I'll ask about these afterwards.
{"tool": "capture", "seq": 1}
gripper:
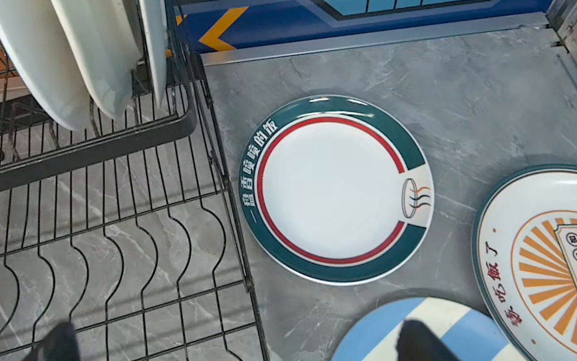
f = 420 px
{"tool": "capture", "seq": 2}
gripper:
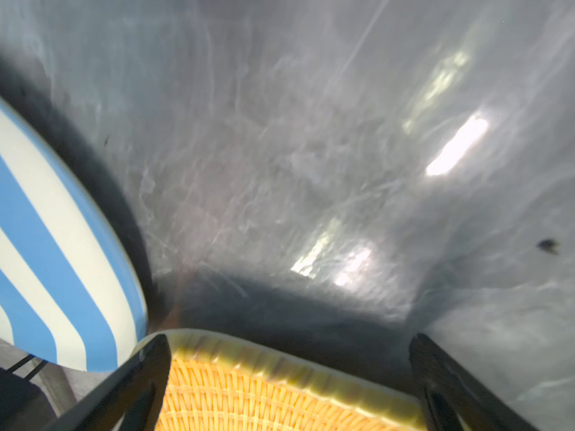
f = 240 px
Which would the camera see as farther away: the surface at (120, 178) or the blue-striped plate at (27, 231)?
blue-striped plate at (27, 231)
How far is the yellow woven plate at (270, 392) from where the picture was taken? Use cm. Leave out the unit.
10.4
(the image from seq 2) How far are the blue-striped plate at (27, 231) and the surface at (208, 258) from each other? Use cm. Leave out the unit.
10.1
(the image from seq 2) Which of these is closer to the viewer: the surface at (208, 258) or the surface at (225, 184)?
surface at (225, 184)
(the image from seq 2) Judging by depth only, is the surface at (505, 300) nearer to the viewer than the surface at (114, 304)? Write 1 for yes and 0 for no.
1
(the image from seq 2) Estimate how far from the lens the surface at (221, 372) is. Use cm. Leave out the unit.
10.7
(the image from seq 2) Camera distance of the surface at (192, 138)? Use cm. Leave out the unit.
8.4
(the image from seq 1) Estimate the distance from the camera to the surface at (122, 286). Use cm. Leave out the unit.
43.5
